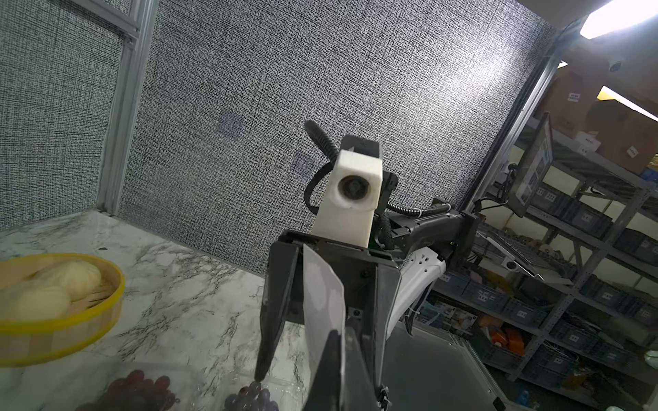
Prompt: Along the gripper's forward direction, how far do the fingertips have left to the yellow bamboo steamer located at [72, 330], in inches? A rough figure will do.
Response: Roughly 6 in.

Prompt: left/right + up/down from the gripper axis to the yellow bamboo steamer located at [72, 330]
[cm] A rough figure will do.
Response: It's 37 cm left and 20 cm down.

